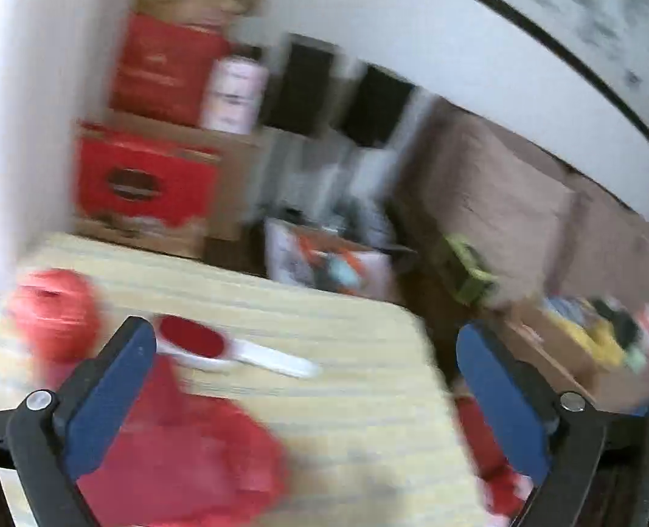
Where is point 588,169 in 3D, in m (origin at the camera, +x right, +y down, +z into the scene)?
(1.276, -0.398, 1.435)

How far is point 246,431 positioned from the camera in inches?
13.05

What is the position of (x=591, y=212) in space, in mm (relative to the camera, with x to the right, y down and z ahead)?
(1128, -172, 1279)

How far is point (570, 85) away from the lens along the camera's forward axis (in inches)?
46.68

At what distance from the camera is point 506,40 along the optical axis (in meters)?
1.062

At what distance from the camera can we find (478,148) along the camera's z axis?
1.047 meters

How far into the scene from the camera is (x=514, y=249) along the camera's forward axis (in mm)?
1118

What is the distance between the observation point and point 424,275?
922mm

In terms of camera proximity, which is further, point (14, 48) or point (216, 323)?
point (216, 323)

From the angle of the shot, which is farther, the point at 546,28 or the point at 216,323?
the point at 546,28

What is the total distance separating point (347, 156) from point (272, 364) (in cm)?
93.6

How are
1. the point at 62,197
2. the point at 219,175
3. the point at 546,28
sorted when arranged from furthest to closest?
the point at 546,28, the point at 219,175, the point at 62,197

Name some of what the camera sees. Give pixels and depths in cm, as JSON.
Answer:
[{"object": "white-handled brush", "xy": [235, 346], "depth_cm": 44.1}, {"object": "crumpled red bag", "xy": [187, 455], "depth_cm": 26.3}]

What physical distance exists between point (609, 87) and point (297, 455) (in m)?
1.847

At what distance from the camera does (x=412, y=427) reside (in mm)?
447

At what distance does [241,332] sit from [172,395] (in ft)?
0.548

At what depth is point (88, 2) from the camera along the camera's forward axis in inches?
13.75

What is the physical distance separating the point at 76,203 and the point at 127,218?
119 millimetres
